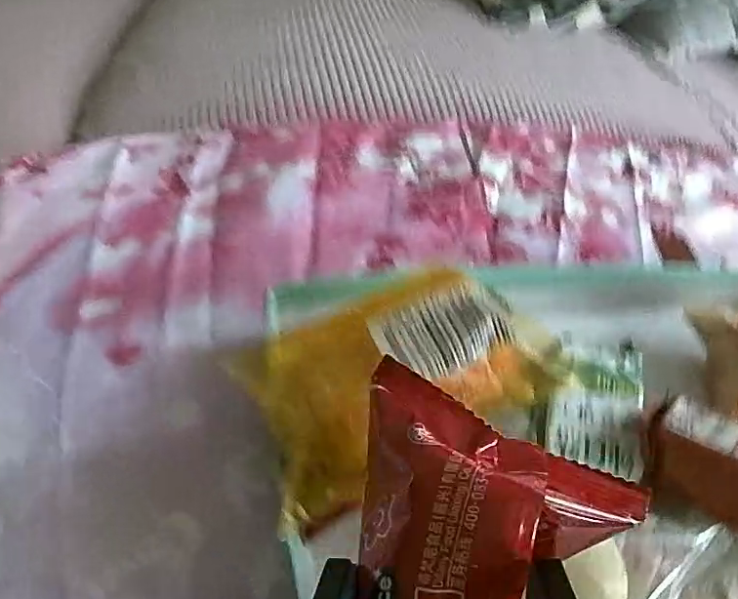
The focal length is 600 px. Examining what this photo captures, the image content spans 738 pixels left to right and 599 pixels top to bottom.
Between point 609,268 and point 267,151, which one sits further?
point 267,151

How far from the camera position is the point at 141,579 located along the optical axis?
0.589ft

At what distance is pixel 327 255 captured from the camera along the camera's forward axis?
288 mm

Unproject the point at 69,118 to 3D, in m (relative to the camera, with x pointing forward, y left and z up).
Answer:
(0.451, 0.253, 0.164)

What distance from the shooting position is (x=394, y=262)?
0.288 metres

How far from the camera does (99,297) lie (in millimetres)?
263

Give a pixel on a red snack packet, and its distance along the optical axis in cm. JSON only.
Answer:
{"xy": [440, 534], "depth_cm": 9.5}

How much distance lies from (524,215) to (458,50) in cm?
21.2

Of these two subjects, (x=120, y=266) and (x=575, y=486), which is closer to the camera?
(x=575, y=486)

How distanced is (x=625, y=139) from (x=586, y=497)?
1.269 feet

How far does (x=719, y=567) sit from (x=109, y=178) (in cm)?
35.7

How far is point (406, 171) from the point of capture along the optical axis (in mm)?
343

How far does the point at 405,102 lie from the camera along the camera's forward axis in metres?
0.412

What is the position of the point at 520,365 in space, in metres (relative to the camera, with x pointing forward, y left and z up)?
(0.178, -0.046, -0.020)

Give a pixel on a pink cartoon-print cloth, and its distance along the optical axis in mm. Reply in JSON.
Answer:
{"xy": [1, 359], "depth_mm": 238}

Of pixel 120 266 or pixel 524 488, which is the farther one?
pixel 120 266

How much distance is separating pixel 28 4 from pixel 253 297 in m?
0.632

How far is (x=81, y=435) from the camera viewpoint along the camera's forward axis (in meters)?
0.215

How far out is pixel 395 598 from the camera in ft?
0.308
